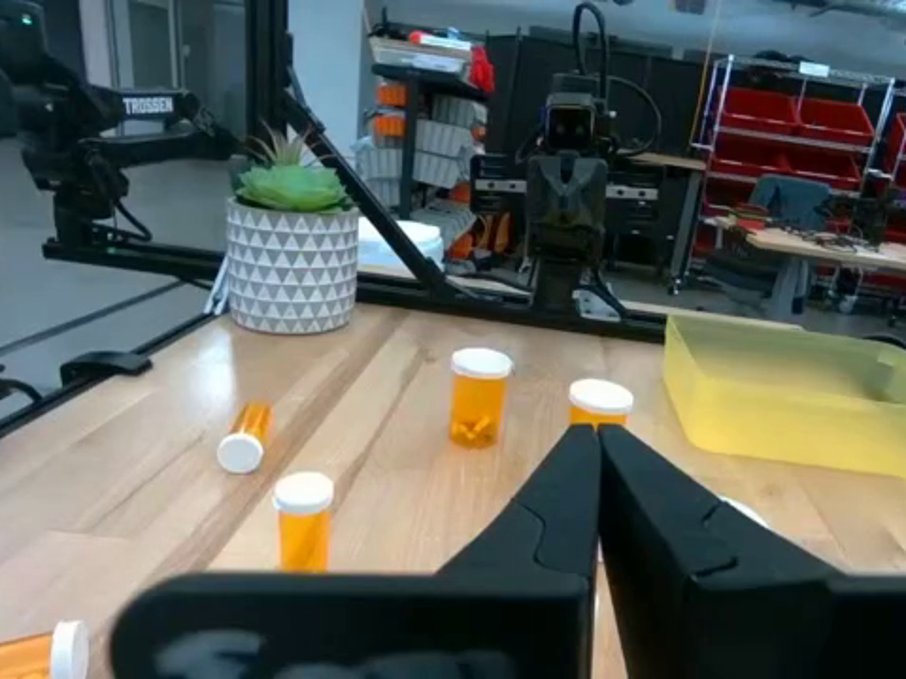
Measured from the fingertips, the pill bottle located at 482,366 is 34.7 cm away.
Distance from the fingertips to the white cap located at 599,397: 32.4 cm.
